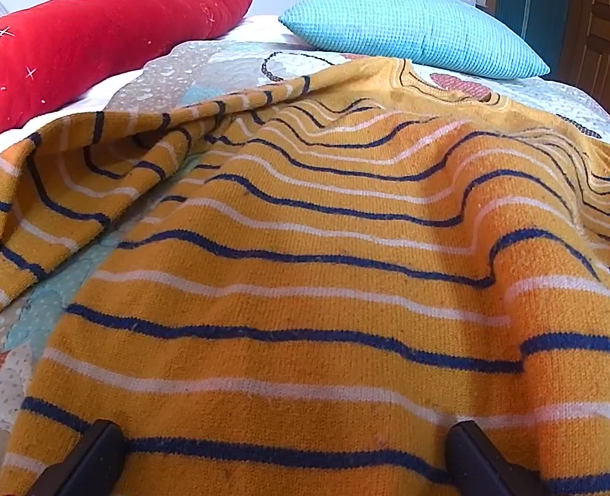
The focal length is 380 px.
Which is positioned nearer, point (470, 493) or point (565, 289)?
point (470, 493)

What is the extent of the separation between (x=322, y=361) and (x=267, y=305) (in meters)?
0.030

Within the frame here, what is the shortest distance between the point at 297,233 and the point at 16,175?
0.152 m

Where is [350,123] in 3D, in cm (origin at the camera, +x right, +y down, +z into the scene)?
(3.2, -8.7, 25.3)

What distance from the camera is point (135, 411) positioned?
9.9cm

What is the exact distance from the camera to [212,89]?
0.387 metres

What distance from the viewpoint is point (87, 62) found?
426mm

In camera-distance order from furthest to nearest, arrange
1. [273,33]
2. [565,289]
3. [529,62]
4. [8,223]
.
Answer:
1. [273,33]
2. [529,62]
3. [8,223]
4. [565,289]

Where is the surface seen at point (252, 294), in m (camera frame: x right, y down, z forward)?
(-0.019, 0.017, 0.134)

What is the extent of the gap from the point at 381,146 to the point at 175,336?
0.552ft

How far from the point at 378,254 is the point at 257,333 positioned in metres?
0.060

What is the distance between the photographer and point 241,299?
0.435 feet

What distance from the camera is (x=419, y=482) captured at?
0.082 metres

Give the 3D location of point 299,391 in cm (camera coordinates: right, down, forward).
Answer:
(-0.1, 4.0, 10.2)

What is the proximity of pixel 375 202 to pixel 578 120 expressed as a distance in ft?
1.639

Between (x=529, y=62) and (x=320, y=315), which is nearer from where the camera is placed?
(x=320, y=315)

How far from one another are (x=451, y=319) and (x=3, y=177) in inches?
8.66

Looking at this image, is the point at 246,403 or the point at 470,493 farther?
the point at 246,403

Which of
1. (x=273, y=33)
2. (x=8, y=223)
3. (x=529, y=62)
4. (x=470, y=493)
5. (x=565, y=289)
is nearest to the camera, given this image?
(x=470, y=493)

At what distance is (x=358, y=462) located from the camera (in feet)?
0.279

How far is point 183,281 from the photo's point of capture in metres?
0.137

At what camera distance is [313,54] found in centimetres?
48.8

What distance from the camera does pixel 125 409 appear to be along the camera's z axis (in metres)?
0.099
